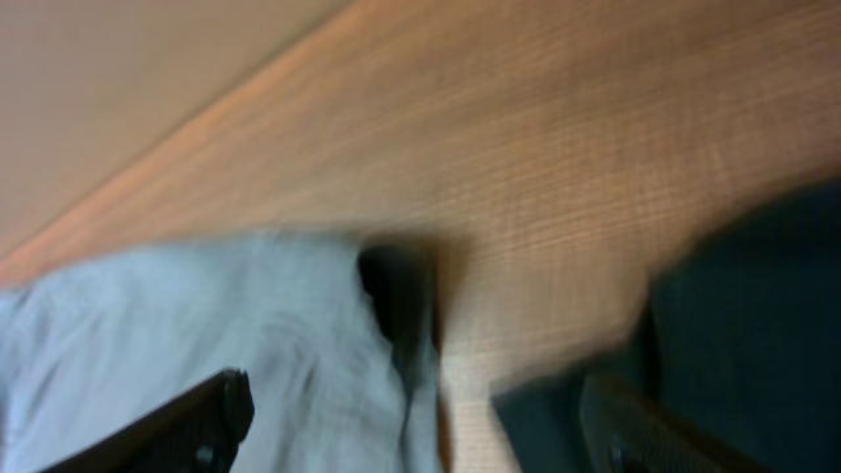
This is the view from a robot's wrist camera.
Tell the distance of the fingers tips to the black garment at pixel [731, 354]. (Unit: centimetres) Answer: 9.7 cm.
